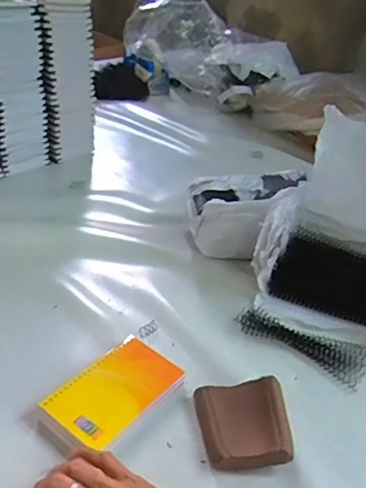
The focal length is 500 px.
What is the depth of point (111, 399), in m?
0.49
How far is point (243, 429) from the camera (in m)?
0.48
